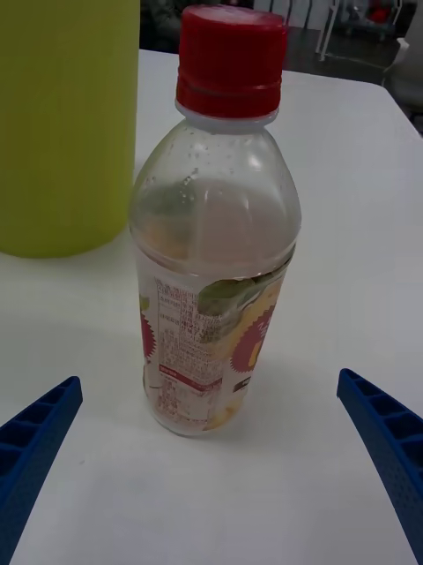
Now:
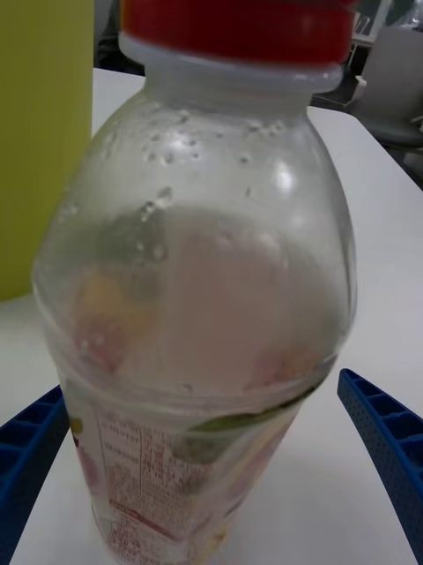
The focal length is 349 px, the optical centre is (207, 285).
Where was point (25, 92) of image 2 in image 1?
[93, 93]
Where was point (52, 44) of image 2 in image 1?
[112, 56]
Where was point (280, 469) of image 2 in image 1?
[280, 377]
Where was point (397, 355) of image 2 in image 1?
[388, 303]
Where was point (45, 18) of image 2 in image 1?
[108, 38]
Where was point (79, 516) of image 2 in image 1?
[136, 395]
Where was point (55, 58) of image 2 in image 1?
[113, 66]
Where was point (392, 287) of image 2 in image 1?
[393, 249]
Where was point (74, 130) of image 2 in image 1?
[125, 119]
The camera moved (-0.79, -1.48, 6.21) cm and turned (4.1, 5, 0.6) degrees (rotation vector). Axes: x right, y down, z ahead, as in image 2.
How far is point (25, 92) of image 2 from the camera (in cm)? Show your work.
Same point in image 1: (93, 93)
Lens distortion: small
Corrected for the turn = (93, 93) rotated by (-4.1, -5, -0.6) degrees = (61, 120)
Shift in x = 61 − 25 = 36 px
Pixels from centre = 61 − 207 = -146 px
Depth = (focal length × move right − pixels from centre × move ahead) ÷ shift = (349 × (-0.79) − (-146) × 6.21) ÷ 36 = (-275.71 − (-906.66)) ÷ 36 = 630.95 ÷ 36 = 17.5 cm
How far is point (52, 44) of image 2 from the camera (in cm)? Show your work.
Same point in image 1: (112, 56)
Lens distortion: small
Corrected for the turn = (112, 56) rotated by (-4.1, -5, -0.6) degrees = (81, 86)
Shift in y = 86 − 44 = 42 px
Pixels from centre = 86 − 285 = -199 px
Depth = (focal length × move down − pixels from centre × move ahead) ÷ shift = (349 × (-1.48) − (-199) × 6.21) ÷ 42 = (-516.52 − (-1235.79)) ÷ 42 = 719.27 ÷ 42 = 17.1 cm
